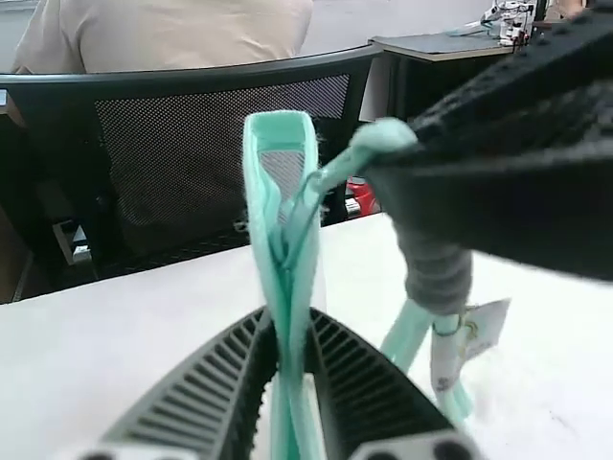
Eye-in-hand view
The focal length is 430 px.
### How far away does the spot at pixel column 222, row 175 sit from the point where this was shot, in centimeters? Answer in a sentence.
From where the picture was taken, the spot at pixel column 222, row 175 is about 66.6 centimeters away.

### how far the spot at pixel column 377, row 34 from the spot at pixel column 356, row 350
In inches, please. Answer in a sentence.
The distance of the spot at pixel column 377, row 34 from the spot at pixel column 356, row 350 is about 91.7 inches.

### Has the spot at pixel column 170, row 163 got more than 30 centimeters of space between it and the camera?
yes

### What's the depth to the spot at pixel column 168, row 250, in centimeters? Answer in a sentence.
Looking through the camera, the spot at pixel column 168, row 250 is about 73.1 centimeters away.

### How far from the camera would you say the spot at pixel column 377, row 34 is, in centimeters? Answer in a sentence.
The spot at pixel column 377, row 34 lies at roughly 218.0 centimeters from the camera.

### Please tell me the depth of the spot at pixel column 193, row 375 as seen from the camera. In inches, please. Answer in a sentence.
The spot at pixel column 193, row 375 lies at roughly 4.0 inches from the camera.

